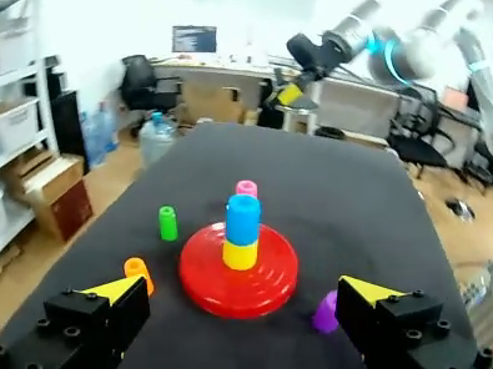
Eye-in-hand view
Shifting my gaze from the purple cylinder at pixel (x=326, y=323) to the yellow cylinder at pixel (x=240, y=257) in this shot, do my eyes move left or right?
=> left
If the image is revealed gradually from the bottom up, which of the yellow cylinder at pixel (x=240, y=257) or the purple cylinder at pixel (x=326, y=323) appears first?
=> the purple cylinder
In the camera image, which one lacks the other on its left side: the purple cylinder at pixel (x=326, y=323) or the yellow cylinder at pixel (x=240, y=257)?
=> the yellow cylinder
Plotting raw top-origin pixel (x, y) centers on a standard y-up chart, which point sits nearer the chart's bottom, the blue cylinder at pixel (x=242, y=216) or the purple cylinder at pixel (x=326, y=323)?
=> the blue cylinder
